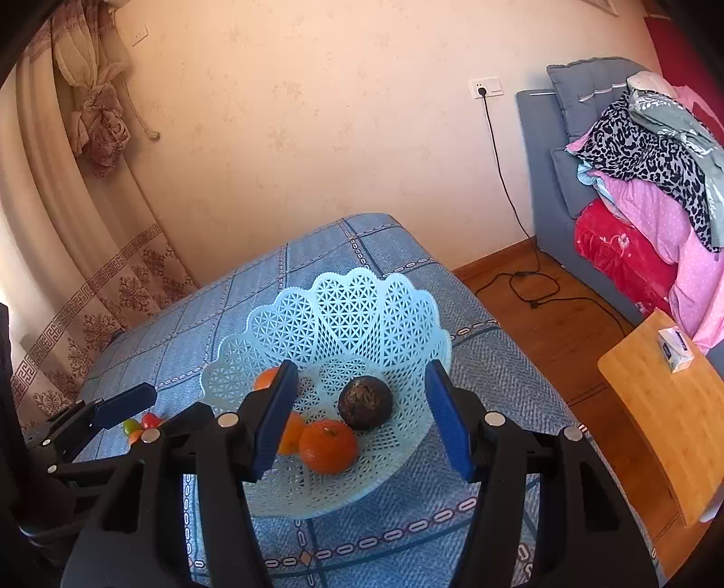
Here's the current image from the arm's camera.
What's the depth of the point at (590, 343) in this frame? 81.3 cm
Checking: how far is the point at (447, 393) from my camera right now? 9.2 cm
Find the depth of the point at (460, 117). 94.8 cm
distance the point at (569, 389) and the point at (447, 393) 100.9 cm
If I'm looking through this camera, how far away is the point at (255, 406)? 8.5 cm
If I'm looking through this camera, how far away is the point at (569, 389)? 73.9 cm
